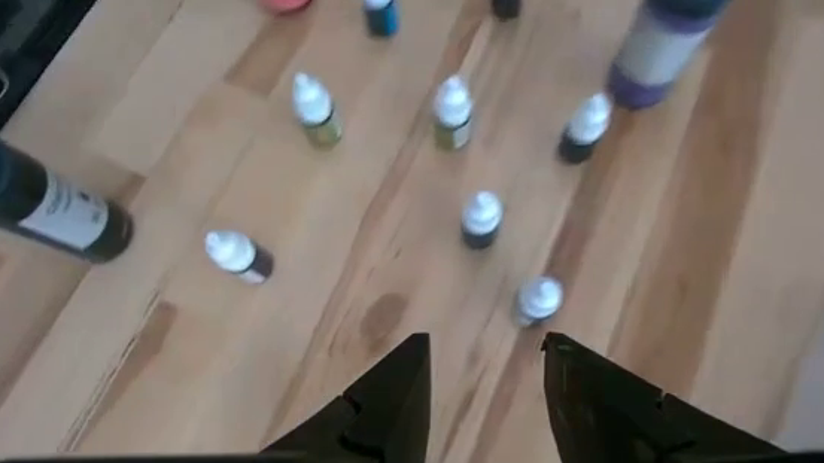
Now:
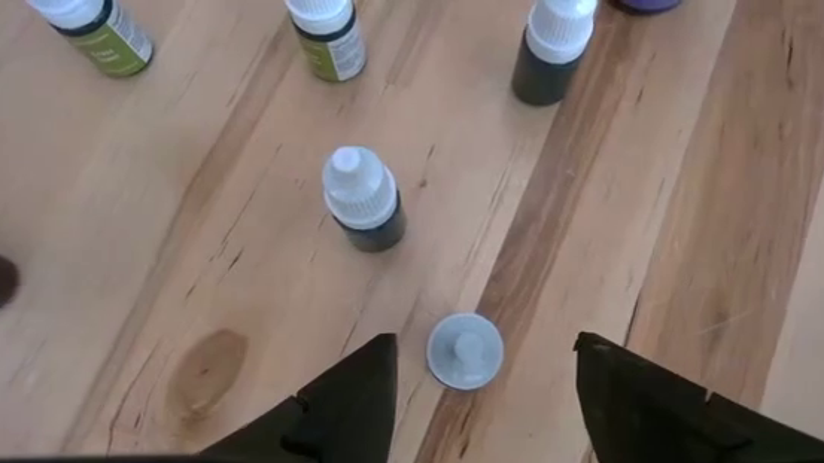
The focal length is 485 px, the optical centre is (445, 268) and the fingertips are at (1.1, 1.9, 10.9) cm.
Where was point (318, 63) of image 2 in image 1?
[443, 140]
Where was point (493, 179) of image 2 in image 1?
[549, 206]
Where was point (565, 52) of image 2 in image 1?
[591, 139]
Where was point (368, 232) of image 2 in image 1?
[481, 237]
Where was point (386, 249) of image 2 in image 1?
[486, 246]
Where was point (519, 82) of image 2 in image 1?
[562, 151]
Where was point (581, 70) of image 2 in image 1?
[599, 142]
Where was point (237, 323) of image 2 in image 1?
[400, 289]
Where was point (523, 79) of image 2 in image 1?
[565, 150]
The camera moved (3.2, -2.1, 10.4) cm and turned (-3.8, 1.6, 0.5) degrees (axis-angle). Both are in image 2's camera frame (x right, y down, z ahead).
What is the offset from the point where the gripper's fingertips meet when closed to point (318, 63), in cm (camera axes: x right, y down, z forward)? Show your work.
Same point in image 1: (443, 140)
Lens distortion: small
Corrected for the turn = (443, 140) rotated by (3.8, -1.6, -0.5) degrees = (428, 105)
Shift in x = 428 − 318 = 110 px
Pixels from centre = 428 − 445 = -17 px
Depth = (focal length × move right − pixels from centre × move ahead) ÷ shift = (485 × 3.2 − (-17) × 10.4) ÷ 110 = (1552 − (-176.8)) ÷ 110 = 1728.8 ÷ 110 = 15.7 cm
Right of the camera = (x − centre x) × depth ÷ focal length = (318 − 445) × 15.7 ÷ 485 = -4.1 cm
Down from the camera = (y − centre y) × depth ÷ focal length = (63 − 268) × 15.7 ÷ 485 = -6.6 cm
Offset = (right, down, depth) − fingertips = (-4.1, -6.6, 15.7) − (1.1, 1.9, 10.9) = (-5.2, -8.5, 4.8) cm
Between the fingers? no
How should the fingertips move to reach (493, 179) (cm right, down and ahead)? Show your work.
Same point in image 1: (549, 206)
Lens distortion: small
Corrected for the turn = (549, 206) rotated by (3.8, -1.6, -0.5) degrees = (535, 173)
Shift in x = 535 − 493 = 42 px
Pixels from centre = 535 − 445 = 90 px
Depth = (focal length × move right − pixels from centre × move ahead) ÷ shift = (485 × 3.2 − 90 × 10.4) ÷ 42 = (1552 − 936) ÷ 42 = 616 ÷ 42 = 14.7 cm
Right of the camera = (x − centre x) × depth ÷ focal length = (493 − 445) × 14.7 ÷ 485 = 1.5 cm
Down from the camera = (y − centre y) × depth ÷ focal length = (179 − 268) × 14.7 ÷ 485 = -2.7 cm
Offset = (right, down, depth) − fingertips = (1.5, -2.7, 14.7) − (1.1, 1.9, 10.9) = (0.4, -4.6, 3.8) cm
Between the fingers? no
